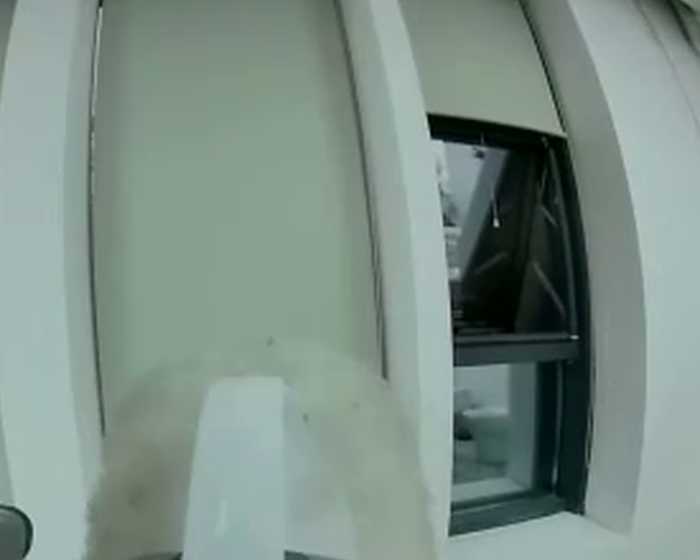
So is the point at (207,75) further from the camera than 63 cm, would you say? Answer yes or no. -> yes
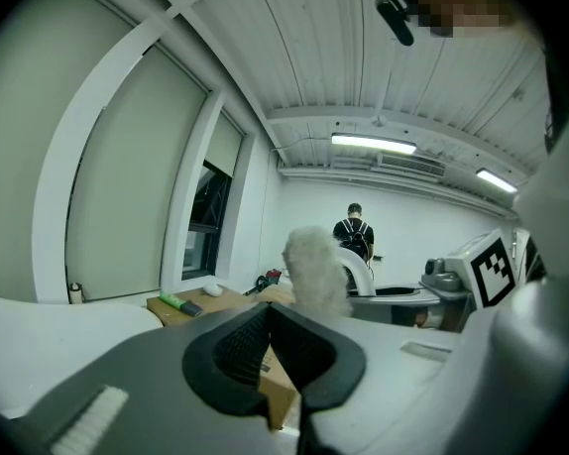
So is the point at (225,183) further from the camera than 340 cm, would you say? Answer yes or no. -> no
